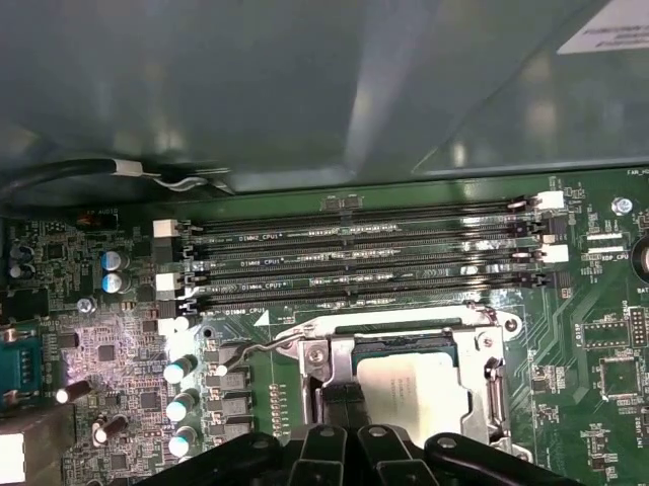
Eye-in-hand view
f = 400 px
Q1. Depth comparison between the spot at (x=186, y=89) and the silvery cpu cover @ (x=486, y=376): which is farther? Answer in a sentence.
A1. When the spot at (x=186, y=89) and the silvery cpu cover @ (x=486, y=376) are compared by camera distance, the farther is the silvery cpu cover @ (x=486, y=376).

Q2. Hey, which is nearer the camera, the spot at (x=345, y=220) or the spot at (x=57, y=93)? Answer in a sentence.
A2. Comparing how far the spot at (x=345, y=220) and the spot at (x=57, y=93) are from the camera, the nearer is the spot at (x=57, y=93).

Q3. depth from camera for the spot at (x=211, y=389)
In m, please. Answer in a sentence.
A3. The distance from the camera to the spot at (x=211, y=389) is 0.166 m.

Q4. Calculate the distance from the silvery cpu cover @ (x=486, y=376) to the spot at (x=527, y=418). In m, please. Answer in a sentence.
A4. The straight-line distance between the silvery cpu cover @ (x=486, y=376) and the spot at (x=527, y=418) is 0.029 m.

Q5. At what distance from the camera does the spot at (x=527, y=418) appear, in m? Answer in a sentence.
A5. The depth at the spot at (x=527, y=418) is 0.167 m.

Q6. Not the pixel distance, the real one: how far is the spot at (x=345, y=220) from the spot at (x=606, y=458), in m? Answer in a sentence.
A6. Taking depth into account, the spot at (x=345, y=220) and the spot at (x=606, y=458) are 0.148 m apart.

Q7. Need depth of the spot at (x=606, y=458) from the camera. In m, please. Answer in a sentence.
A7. The spot at (x=606, y=458) lies at roughly 0.167 m from the camera.

